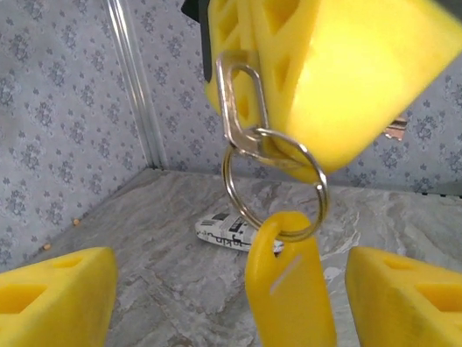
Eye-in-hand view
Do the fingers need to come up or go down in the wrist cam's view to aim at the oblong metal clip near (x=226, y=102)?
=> up
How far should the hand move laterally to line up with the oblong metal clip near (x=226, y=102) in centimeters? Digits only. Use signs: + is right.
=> -0.1
